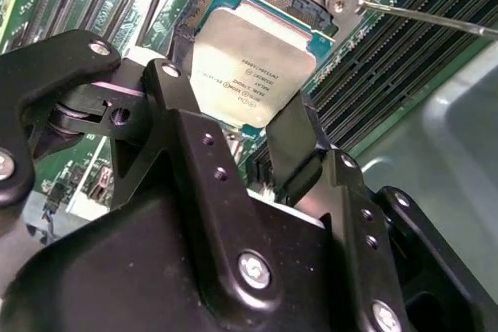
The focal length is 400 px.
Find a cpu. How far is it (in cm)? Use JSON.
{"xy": [250, 72], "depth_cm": 14.7}
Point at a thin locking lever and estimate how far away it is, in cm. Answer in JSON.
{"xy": [445, 23], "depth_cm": 11.5}
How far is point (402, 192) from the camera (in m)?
0.12
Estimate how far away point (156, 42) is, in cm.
16.7
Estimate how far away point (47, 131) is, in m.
0.10
